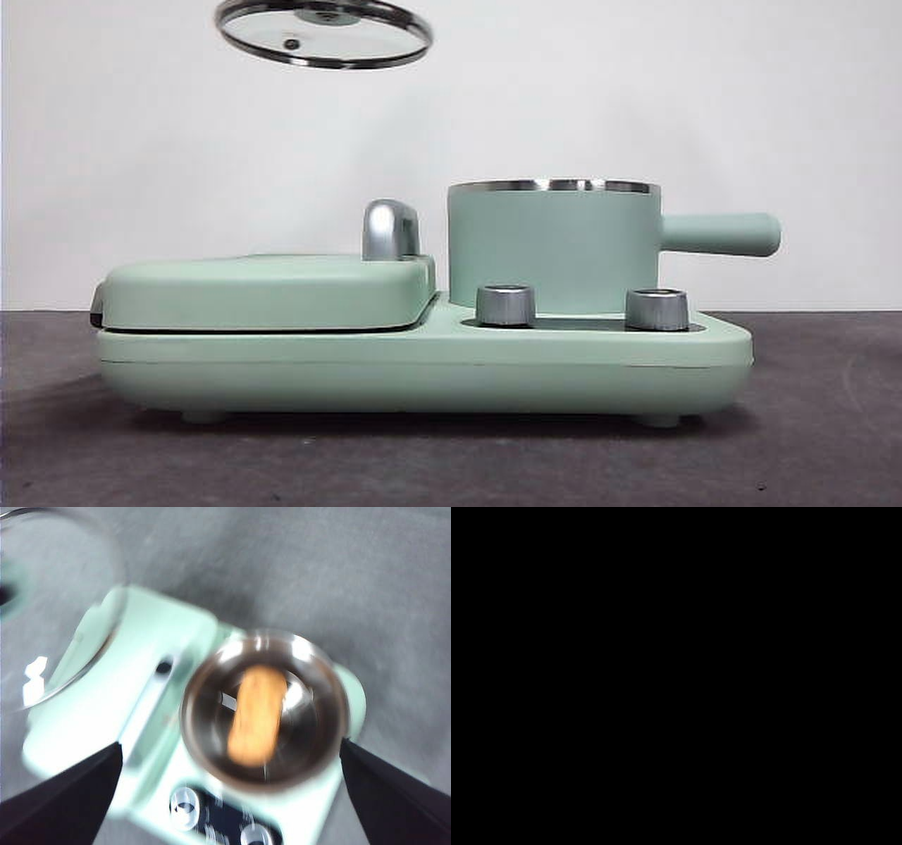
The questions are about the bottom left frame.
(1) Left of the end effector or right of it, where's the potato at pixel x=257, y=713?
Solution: Easy: right.
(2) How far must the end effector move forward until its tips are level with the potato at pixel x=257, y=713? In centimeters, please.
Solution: 15.6 cm from the fingertips.
